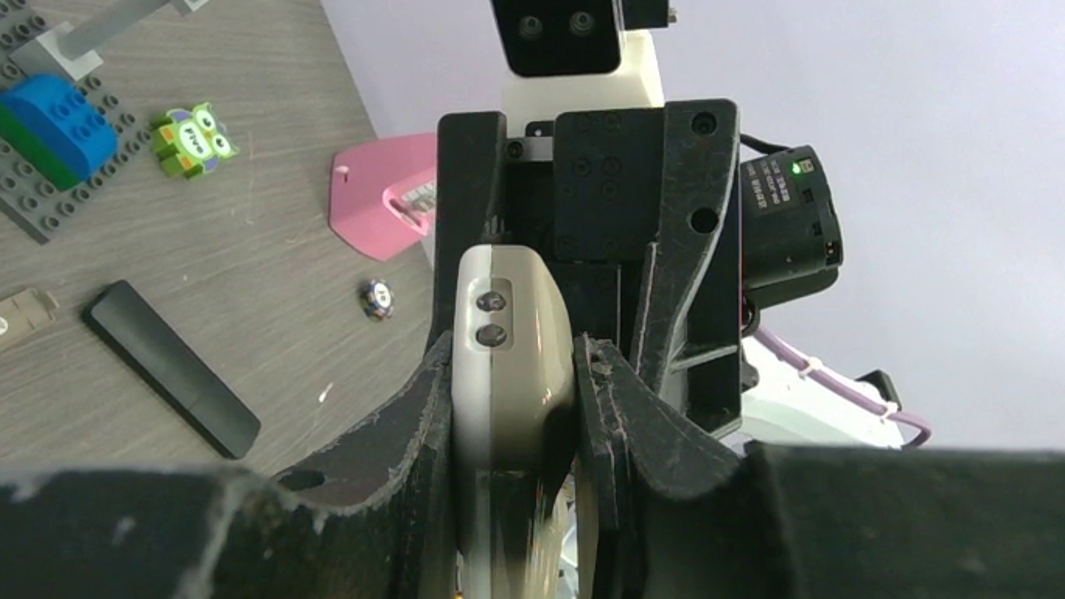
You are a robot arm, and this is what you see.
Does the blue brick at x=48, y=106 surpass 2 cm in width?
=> yes
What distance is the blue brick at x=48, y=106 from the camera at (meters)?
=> 0.401 m.
